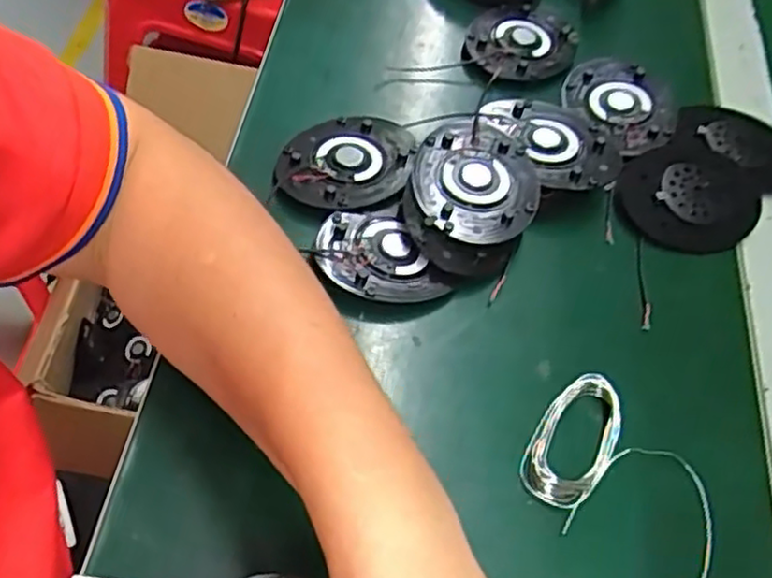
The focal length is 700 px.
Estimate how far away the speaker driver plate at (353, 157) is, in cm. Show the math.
Opposite edges: (275, 165), (407, 164)
Real size ≈ 7.6 cm
Size in the image = √((407 − 275)² + (165 − 164)²) = 132 px
Depth = focal length × real size / size in the image = 700 × 7.6 / 132 = 40.3 cm
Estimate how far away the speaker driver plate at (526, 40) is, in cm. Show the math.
Opposite edges: (462, 45), (577, 45)
Real size ≈ 7.6 cm
Size in the image = 577 − 462 = 115 px
Depth = focal length × real size / size in the image = 700 × 7.6 / 115 = 46.3 cm
